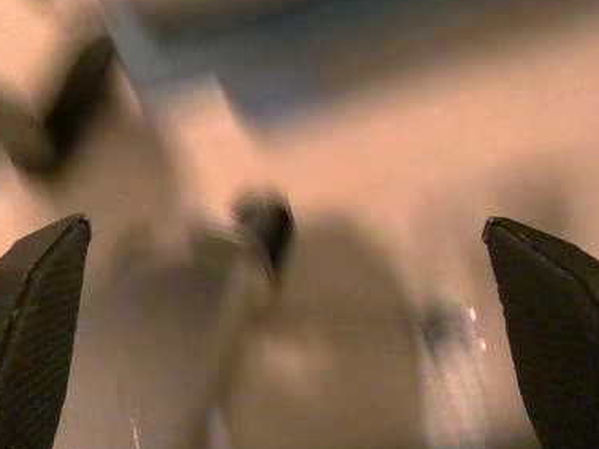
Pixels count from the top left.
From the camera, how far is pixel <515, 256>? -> ~10 centimeters.
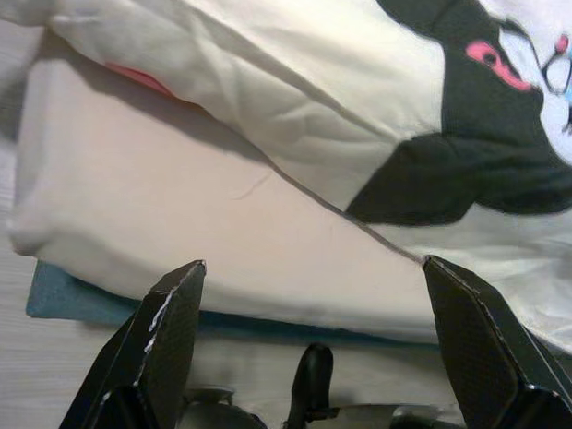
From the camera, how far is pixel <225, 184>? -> ~24 centimeters.
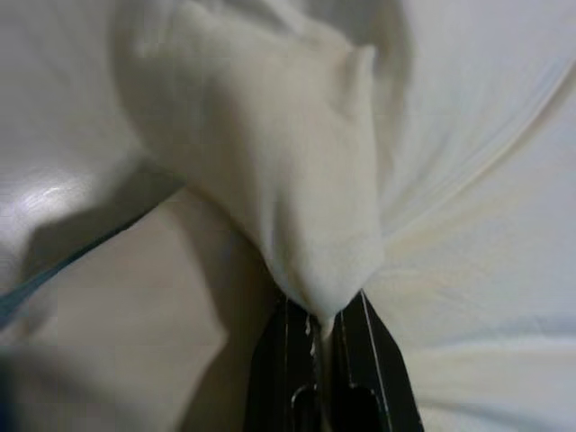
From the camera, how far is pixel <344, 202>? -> ~8 centimeters.
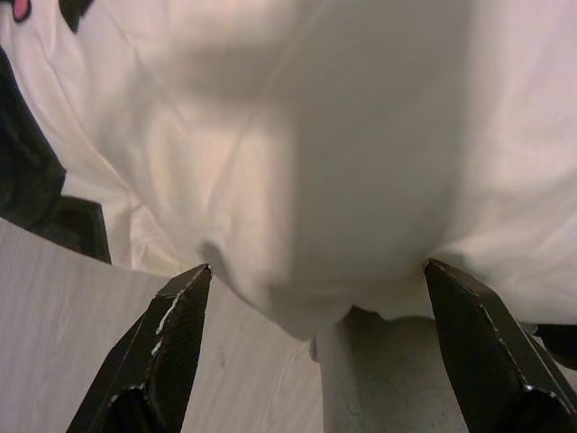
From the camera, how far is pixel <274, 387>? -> ~60 centimeters.
